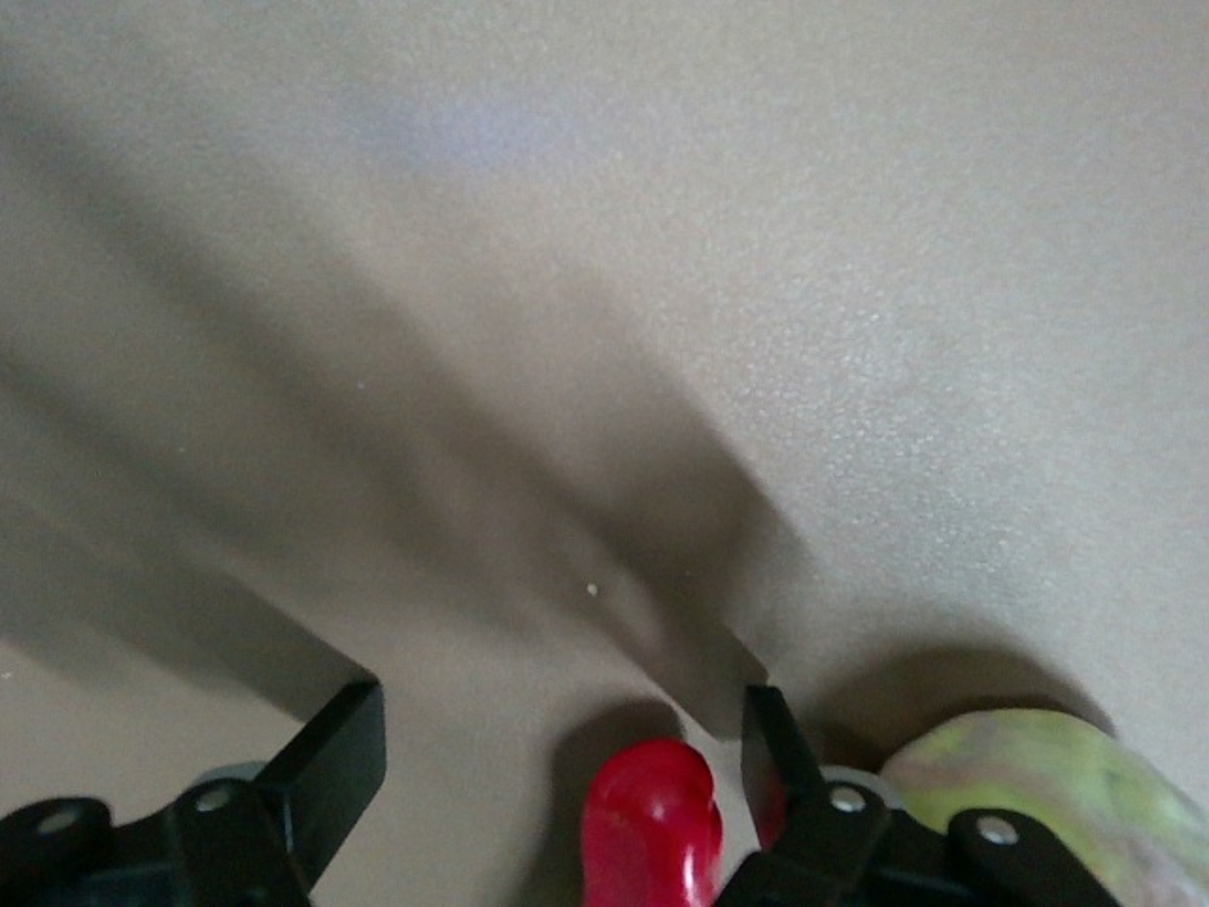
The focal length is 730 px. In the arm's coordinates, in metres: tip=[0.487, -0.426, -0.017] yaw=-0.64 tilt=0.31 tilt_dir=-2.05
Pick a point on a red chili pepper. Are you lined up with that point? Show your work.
Red chili pepper: at (654, 832)
Spot straight below the gripper: (564, 738)
Offset right in the image: about 0.016 m
Offset up in the image: about 0.005 m (measured in the arm's xy plane; from this camera angle, the point appears below the landing spot)
Image right, in the arm's axes = (cos(yaw), sin(yaw)) = (cos(-0.64), sin(-0.64)) = (0.802, -0.597)
Image up, in the arm's axes = (-sin(yaw), cos(yaw)) = (0.597, 0.802)
Move = offset right * image right + offset up * image up = 0.016 * (0.802, -0.597) + 0.005 * (0.597, 0.802) = (0.016, -0.006) m
Target = tip + move = (0.487, -0.426) + (0.016, -0.006) = (0.503, -0.432) m
Distance to move = sqrt(0.016^2 + (-0.006)^2) = 0.017 m
Lined up (within 0.02 m)? 0.017 < 0.02, so yes
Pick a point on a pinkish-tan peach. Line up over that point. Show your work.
Pinkish-tan peach: at (1058, 804)
Spot straight below the gripper: (564, 738)
Offset right in the image: about 0.084 m
Offset up in the image: about 0.018 m (measured in the arm's xy plane; from this camera angle, the point appears below the landing spot)
Image right, in the arm's axes = (cos(yaw), sin(yaw)) = (cos(-0.64), sin(-0.64)) = (0.802, -0.597)
Image up, in the arm's axes = (-sin(yaw), cos(yaw)) = (0.597, 0.802)
Move = offset right * image right + offset up * image up = 0.084 * (0.802, -0.597) + 0.018 * (0.597, 0.802) = (0.078, -0.036) m
Target = tip + move = (0.487, -0.426) + (0.078, -0.036) = (0.565, -0.462) m
Distance to move = sqrt(0.078^2 + (-0.036)^2) = 0.086 m
Already lined up (within 0.02 m)? 0.086 >= 0.02, so no
